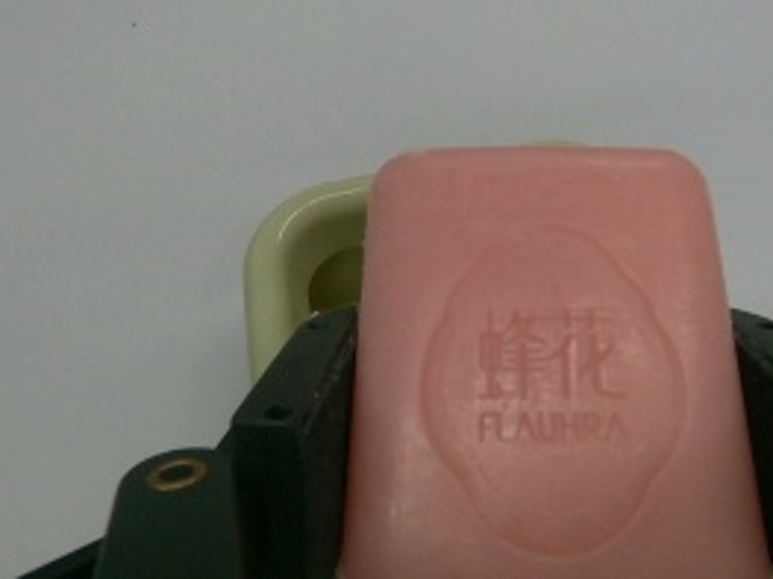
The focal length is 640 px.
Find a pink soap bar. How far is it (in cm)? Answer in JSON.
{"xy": [556, 548], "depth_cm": 6.6}
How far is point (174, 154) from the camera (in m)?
0.180
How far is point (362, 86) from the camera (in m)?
0.192
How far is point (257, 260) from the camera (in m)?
0.126
